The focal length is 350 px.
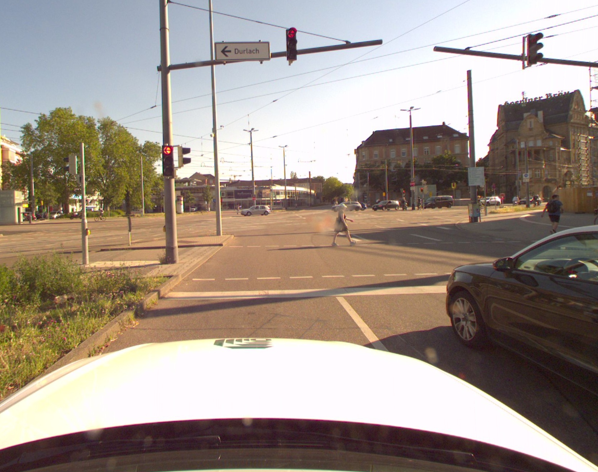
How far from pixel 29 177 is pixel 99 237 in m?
49.9

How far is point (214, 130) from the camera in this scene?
16055 mm

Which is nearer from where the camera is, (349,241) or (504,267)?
(504,267)

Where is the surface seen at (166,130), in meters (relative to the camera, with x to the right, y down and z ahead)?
(-3.57, -2.78, 8.79)

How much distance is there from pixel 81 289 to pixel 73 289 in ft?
0.48

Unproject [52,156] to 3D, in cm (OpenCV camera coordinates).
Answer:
(-4507, -1418, 5674)

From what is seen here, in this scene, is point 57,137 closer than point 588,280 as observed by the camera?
No

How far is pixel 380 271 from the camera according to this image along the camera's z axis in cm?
858

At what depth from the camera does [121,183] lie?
6534 centimetres

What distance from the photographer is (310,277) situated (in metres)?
7.62

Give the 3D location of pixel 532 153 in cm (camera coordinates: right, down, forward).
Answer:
(5039, -1857, 8708)

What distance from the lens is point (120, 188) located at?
2480 inches

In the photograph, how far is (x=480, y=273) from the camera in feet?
13.2

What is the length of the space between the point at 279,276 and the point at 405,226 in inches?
684

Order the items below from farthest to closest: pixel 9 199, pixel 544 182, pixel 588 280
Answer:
pixel 544 182
pixel 9 199
pixel 588 280

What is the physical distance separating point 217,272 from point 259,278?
117 centimetres

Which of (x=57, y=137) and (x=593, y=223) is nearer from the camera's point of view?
(x=593, y=223)

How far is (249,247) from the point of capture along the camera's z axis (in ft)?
42.4

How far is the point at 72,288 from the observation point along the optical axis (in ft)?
18.4

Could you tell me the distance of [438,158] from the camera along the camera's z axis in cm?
8263

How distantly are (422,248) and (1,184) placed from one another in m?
64.4

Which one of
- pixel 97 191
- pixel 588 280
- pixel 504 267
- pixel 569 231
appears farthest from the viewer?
pixel 97 191

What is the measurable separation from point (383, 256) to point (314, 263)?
2602 mm
